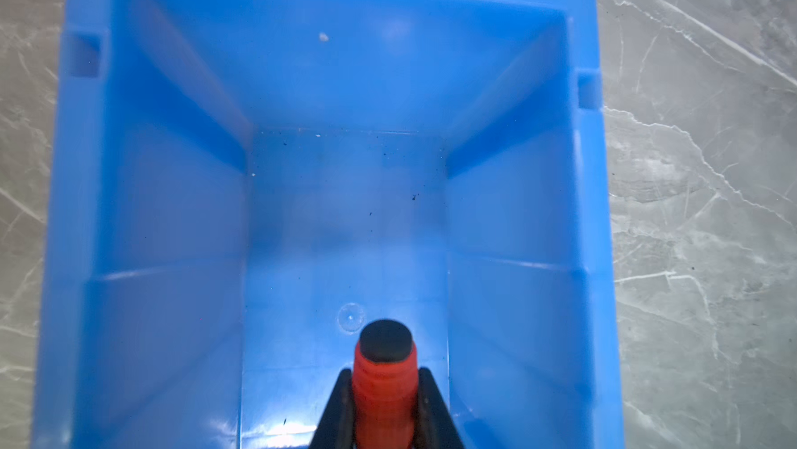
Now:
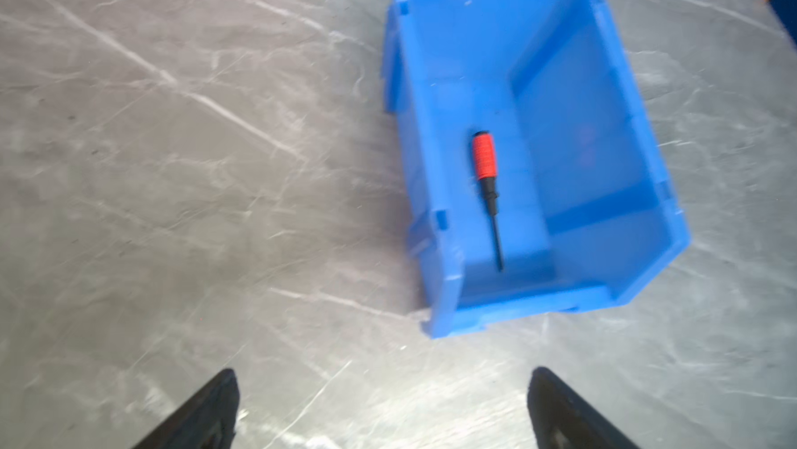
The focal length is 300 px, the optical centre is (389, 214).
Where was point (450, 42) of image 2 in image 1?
[320, 90]
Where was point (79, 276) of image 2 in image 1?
out of view
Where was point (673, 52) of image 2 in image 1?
[699, 131]
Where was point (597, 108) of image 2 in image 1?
[538, 313]
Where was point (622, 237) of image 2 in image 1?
out of view
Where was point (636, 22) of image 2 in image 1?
[658, 73]
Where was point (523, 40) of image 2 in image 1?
[459, 105]
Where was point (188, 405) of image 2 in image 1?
on the gripper
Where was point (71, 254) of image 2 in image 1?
out of view
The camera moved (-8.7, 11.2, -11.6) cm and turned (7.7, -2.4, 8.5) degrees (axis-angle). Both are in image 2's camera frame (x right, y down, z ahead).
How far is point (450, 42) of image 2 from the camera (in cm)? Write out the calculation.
Match in image 1: (320, 90)
Lens distortion: small, but non-square pixels can throw off triangulation
Estimated depth: about 26.5 cm
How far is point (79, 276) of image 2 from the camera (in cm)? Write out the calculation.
Match in image 1: out of view, so can't triangulate
Estimated depth: about 24.8 cm
